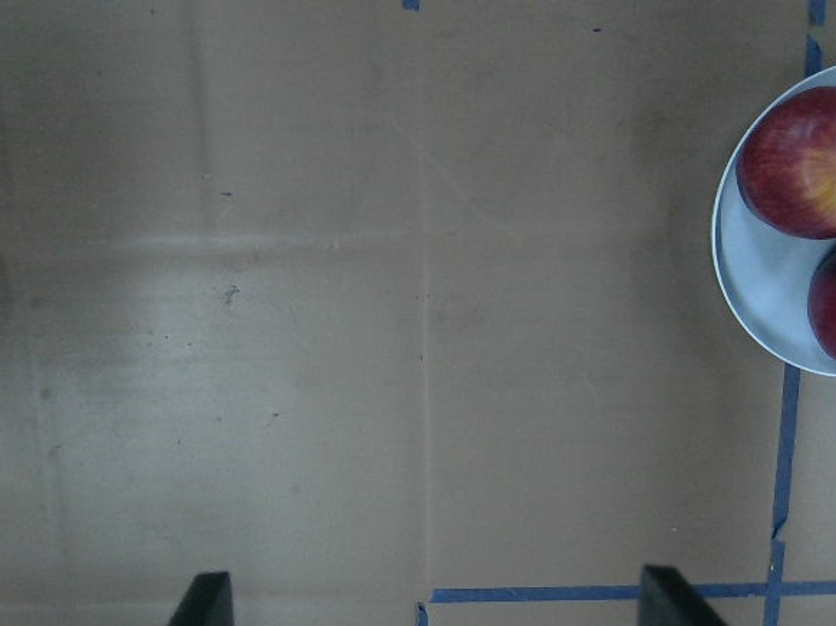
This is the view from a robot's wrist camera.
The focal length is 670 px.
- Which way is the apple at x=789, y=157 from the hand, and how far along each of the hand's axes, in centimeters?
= 19.4 right, then 13.2 up, then 19.3 forward
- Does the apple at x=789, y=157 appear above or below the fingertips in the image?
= above
